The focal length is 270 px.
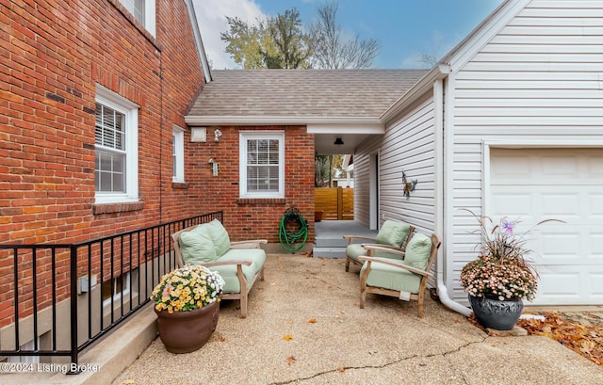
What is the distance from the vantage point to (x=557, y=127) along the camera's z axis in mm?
3766

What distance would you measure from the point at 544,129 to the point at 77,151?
237 inches

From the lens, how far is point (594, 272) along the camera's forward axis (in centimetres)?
387

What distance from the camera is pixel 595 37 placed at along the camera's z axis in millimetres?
3729

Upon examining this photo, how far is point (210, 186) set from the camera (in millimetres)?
6293

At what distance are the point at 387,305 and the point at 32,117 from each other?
4540 millimetres

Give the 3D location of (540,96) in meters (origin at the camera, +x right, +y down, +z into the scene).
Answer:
(3.34, -1.34, 3.79)

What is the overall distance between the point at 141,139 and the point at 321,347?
4.01 meters

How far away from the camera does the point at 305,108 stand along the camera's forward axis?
262 inches

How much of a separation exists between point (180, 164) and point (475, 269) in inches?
229

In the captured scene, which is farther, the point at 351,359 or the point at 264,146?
the point at 264,146

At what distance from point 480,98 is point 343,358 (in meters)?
3.80

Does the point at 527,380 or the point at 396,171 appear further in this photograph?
the point at 396,171

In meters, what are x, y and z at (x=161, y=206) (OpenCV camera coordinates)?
(-2.55, 0.26, 4.93)

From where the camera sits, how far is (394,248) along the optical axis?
14.8 ft

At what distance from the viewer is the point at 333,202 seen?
1157 cm

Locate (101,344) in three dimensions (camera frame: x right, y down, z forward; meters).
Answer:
(-1.75, 1.33, 2.37)

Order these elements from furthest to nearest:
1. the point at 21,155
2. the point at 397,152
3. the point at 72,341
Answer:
the point at 397,152 > the point at 21,155 > the point at 72,341

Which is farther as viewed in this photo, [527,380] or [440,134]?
[440,134]

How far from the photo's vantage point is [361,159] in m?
9.38

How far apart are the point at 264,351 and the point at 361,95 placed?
258 inches

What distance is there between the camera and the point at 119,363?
2246mm

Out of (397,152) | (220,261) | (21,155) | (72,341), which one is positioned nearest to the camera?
(72,341)
